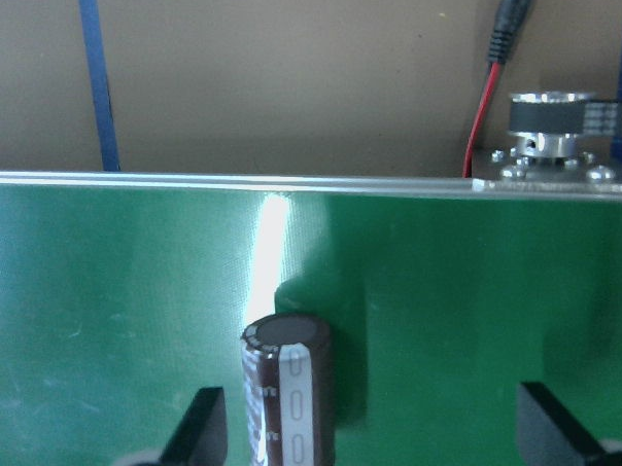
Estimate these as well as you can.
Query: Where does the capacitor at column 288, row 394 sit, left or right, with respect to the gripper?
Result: That's left.
